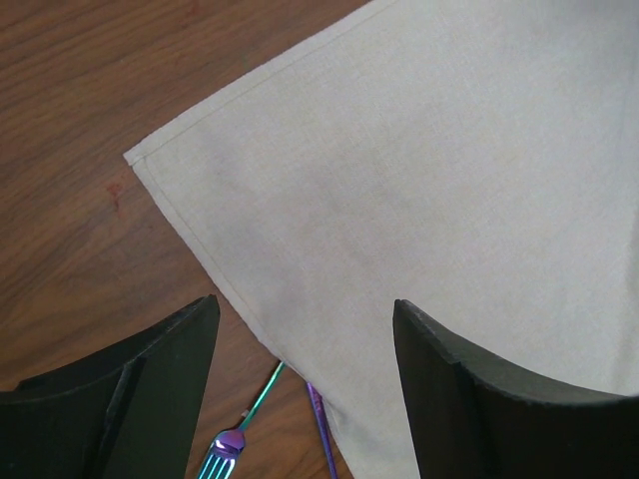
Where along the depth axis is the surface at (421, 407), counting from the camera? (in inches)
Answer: 4.2 inches
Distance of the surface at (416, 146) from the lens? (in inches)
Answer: 12.2 inches
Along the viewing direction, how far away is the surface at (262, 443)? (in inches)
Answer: 12.1 inches
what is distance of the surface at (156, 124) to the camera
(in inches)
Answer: 10.5 inches
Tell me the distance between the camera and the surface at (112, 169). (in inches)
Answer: 10.4 inches
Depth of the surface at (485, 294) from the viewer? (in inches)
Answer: 13.2 inches
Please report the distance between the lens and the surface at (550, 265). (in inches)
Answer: 13.7 inches
